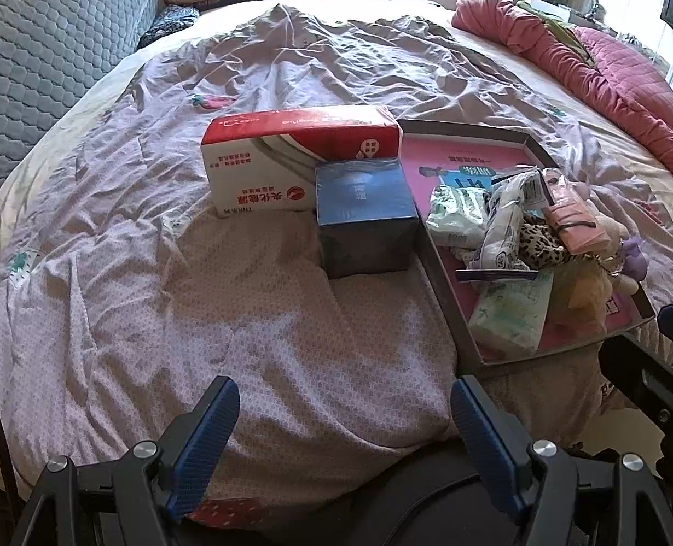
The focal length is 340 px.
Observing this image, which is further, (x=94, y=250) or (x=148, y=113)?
(x=148, y=113)

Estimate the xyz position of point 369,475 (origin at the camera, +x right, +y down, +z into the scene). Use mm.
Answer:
(21, 136, 196)

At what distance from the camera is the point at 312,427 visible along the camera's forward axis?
19.5cm

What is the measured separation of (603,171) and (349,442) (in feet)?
1.803

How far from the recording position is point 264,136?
0.874 ft

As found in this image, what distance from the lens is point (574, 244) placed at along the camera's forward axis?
20.9cm

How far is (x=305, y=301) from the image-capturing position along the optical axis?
0.254 meters

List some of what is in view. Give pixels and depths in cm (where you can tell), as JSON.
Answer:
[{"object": "pink floor", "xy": [424, 153], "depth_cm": 37.5}, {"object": "rolled pink quilt", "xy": [625, 78]}, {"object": "dark blue box", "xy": [365, 221], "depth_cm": 23.8}, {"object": "wrinkled lilac sheet", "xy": [187, 264], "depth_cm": 27.4}, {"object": "green tissue pack", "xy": [512, 311], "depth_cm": 20.9}]

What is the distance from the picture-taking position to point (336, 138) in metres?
0.275

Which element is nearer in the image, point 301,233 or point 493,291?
point 493,291

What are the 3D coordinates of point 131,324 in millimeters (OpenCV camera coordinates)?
(-164, 39, 229)

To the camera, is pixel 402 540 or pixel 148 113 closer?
pixel 402 540

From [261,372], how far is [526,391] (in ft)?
0.666

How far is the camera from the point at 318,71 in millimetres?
536

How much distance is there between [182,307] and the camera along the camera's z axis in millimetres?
246

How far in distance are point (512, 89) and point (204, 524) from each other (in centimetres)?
80.5

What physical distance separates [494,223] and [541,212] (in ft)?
0.245

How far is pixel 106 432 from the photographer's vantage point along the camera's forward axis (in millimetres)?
180
